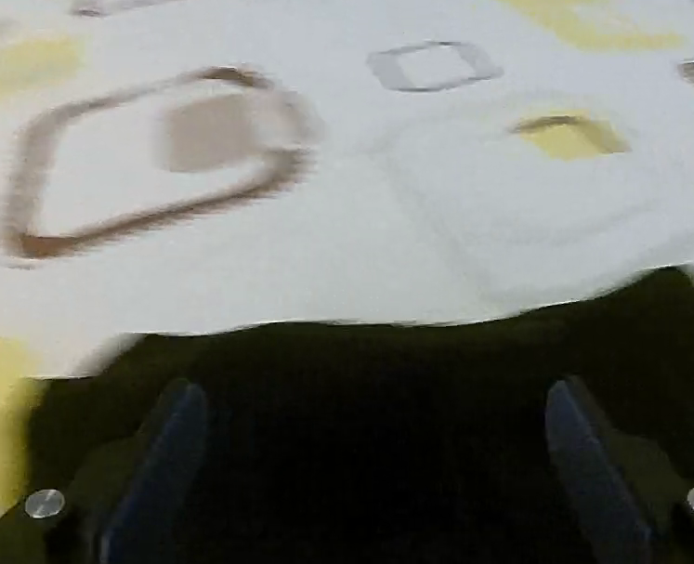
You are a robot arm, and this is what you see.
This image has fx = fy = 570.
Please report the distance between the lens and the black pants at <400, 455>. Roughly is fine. 0.24 meters
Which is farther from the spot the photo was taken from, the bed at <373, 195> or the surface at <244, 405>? the bed at <373, 195>
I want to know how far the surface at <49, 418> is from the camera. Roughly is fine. 0.26 meters
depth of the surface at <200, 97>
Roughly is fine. 0.51 meters
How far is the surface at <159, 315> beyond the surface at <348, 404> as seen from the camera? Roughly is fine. 0.06 meters
